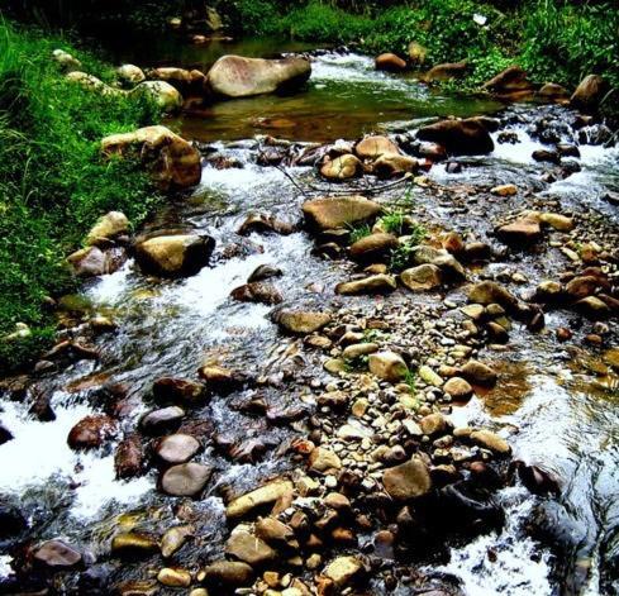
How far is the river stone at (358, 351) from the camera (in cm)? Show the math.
Edge pixels: (342, 356), (377, 344)
Actual size ≈ 24.0 cm
Size in the image = √((377 - 342)² + (356 - 344)²) = 37 px
Focal length ≈ 590 px
Depth = focal length · actual size / size in the image = 590 · 24.0 / 37 = 382.7 cm
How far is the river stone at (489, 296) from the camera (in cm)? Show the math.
Edge pixels: (467, 292), (518, 302)
Actual size ≈ 37.4 cm
Size in the image = √((518 - 467)² + (302 - 292)²) = 52 px
Depth = focal length · actual size / size in the image = 590 · 37.4 / 52 = 424.3 cm
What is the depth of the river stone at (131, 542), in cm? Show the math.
Edge pixels: (111, 541), (156, 541)
Actual size ≈ 20.4 cm
Size in the image = 156 - 111 = 45 px
Depth = focal length · actual size / size in the image = 590 · 20.4 / 45 = 267.5 cm
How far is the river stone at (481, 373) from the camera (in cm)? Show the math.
Edge pixels: (461, 367), (496, 381)
Actual size ≈ 22.6 cm
Size in the image = √((496 - 461)² + (381 - 367)²) = 38 px
Depth = focal length · actual size / size in the image = 590 · 22.6 / 38 = 350.9 cm
